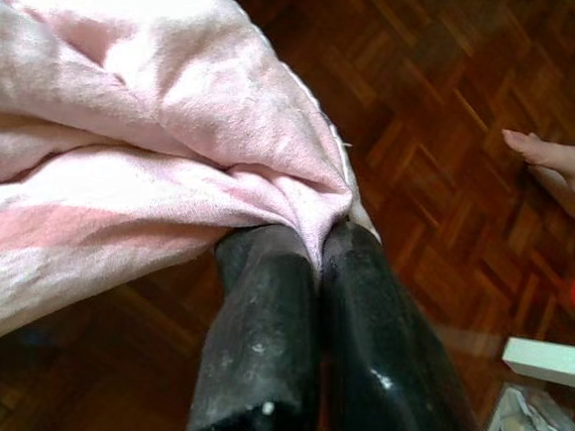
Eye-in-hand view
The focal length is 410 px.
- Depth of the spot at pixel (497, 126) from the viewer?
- I'd estimate 1074 mm.
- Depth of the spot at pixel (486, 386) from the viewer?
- I'd estimate 948 mm.
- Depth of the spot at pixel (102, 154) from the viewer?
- I'd estimate 89 mm.
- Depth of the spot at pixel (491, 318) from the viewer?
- I'd estimate 979 mm.
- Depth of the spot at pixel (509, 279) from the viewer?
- I'd estimate 1029 mm.
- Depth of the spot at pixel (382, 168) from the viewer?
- I'd estimate 860 mm.
